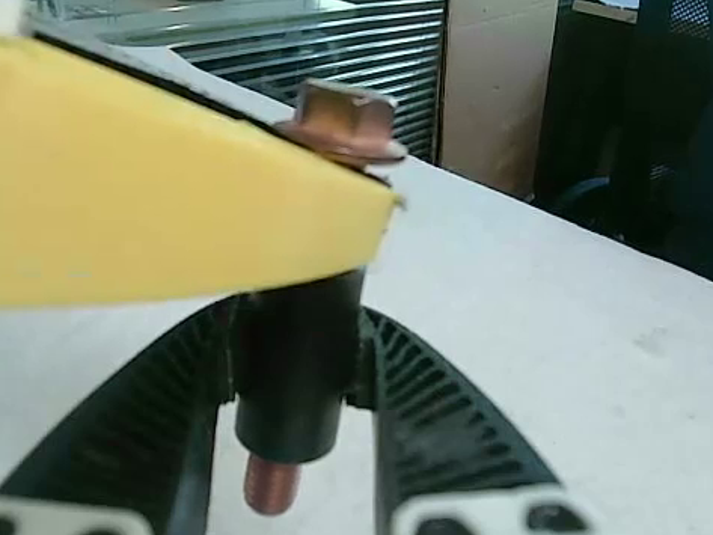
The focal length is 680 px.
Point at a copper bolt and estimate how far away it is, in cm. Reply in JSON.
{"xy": [270, 483], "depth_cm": 13.3}
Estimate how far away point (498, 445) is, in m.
0.092
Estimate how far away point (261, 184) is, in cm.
9.2
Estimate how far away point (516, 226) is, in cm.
45.5
